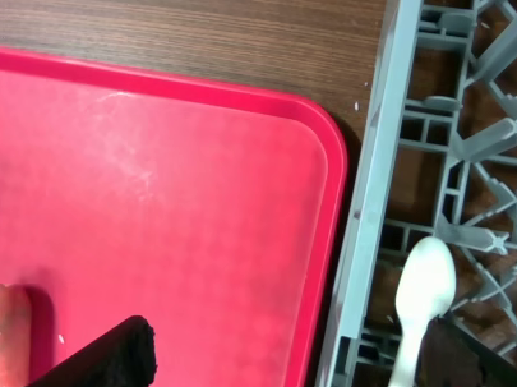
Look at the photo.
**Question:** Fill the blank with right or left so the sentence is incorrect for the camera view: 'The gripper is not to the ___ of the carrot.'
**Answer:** right

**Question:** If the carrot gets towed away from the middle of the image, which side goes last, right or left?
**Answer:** right

